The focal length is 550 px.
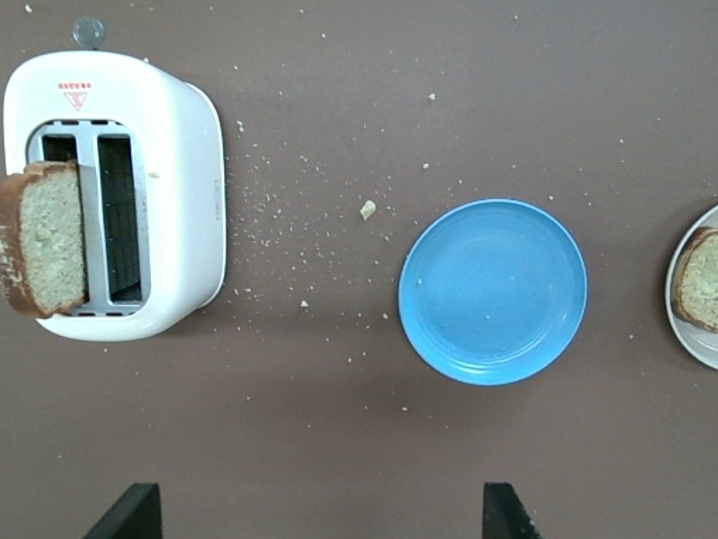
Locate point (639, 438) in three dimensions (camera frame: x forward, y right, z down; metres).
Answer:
(0.620, 0.324, 0.195)

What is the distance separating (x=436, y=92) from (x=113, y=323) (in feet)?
1.24

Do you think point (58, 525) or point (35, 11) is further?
point (58, 525)

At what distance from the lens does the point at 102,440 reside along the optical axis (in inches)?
24.19

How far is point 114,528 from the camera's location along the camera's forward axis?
0.12m

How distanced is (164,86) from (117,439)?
407 millimetres

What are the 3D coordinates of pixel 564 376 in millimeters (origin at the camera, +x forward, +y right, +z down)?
(608, 231, 120)

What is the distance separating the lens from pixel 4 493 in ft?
2.04

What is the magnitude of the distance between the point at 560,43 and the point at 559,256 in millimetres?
216

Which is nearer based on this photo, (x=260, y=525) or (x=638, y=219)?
(x=638, y=219)

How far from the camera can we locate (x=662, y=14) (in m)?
0.55

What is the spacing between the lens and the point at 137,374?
60.3 centimetres

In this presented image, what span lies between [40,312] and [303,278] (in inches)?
10.63

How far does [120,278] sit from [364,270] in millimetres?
248

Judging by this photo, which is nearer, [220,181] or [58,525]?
[220,181]

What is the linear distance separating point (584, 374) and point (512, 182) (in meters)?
0.23

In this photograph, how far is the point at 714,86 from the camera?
1.852 feet

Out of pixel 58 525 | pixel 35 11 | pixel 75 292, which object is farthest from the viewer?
pixel 58 525

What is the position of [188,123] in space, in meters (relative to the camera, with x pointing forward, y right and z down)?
(0.452, -0.140, -0.120)

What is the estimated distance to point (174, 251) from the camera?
428 millimetres

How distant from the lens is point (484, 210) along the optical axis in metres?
0.56

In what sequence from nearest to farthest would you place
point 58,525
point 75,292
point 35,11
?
point 75,292 < point 35,11 < point 58,525

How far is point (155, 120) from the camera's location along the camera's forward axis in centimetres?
41.1
